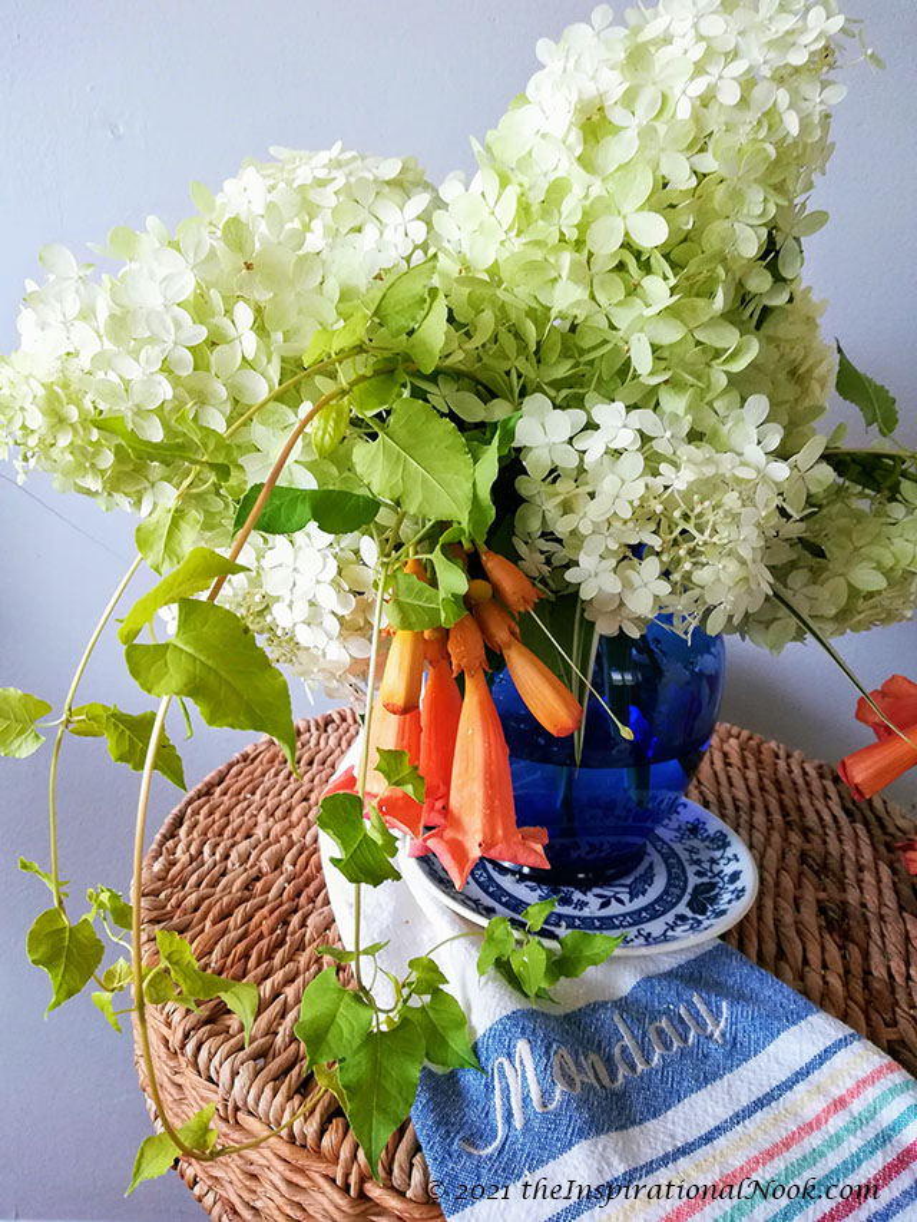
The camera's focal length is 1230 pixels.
State how much farther from the camera the cobalt blue glass vase at (611, 764) is than the orange trumpet-shaped blossom at (482, 795). (Unit: millimetres) Leave out the unit.
103

How much distance lies between the cobalt blue glass vase at (611, 764) and the blue and white patterned plate at (628, 906), point to point, in millimetres? Leave out the unit.
80

Depth of the spot at pixel (608, 235) from the viewer, in millimetres? Leave out the unit.
434

